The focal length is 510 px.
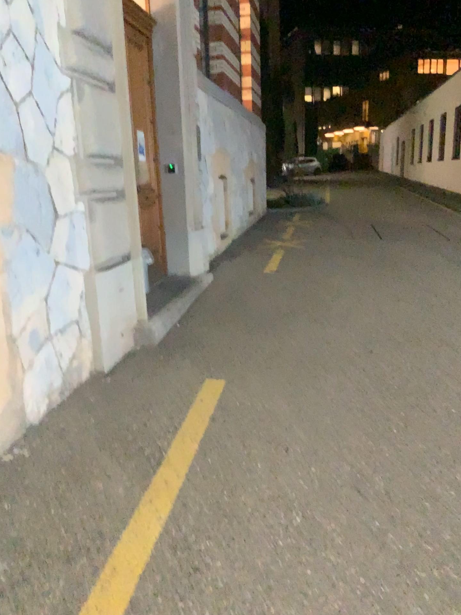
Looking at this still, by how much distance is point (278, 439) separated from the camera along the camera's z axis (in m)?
2.81

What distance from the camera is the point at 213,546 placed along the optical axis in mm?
2054

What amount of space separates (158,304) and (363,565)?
3.37 meters

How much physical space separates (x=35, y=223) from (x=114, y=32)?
173cm

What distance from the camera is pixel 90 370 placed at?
11.9ft

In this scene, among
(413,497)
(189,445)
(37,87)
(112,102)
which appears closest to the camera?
(413,497)

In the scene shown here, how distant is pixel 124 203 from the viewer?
407cm

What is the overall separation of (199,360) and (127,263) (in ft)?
3.31

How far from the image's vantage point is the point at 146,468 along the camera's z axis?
100 inches

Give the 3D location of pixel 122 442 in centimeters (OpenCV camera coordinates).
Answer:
(-59, 73, 279)

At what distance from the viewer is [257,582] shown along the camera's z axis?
6.16ft

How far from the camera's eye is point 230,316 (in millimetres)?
4818

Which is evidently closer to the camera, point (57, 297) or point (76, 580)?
point (76, 580)

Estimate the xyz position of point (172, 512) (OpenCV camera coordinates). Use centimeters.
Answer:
(-25, 90, 226)

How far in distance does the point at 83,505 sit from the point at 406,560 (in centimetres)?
136

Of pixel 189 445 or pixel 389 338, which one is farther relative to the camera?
pixel 389 338

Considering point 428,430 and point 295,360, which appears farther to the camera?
point 295,360

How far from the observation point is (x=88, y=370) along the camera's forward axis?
3.59 meters

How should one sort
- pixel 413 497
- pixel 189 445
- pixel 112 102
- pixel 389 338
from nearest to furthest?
pixel 413 497
pixel 189 445
pixel 112 102
pixel 389 338

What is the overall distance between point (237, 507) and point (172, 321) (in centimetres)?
257

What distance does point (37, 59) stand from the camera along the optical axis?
299cm

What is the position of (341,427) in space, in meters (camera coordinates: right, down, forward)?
(0.63, 0.68, 2.92)

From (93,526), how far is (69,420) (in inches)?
38.1
